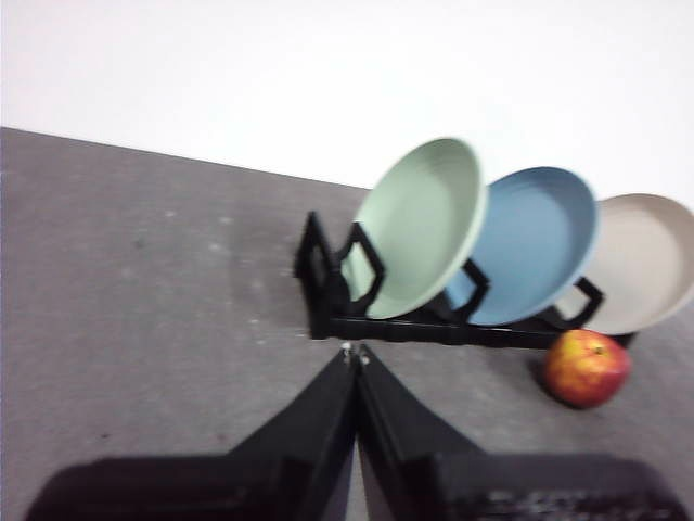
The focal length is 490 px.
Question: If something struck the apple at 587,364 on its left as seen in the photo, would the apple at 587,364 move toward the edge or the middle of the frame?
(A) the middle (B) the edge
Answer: B

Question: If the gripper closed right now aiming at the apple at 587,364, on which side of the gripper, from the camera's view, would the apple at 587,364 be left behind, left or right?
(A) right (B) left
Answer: A

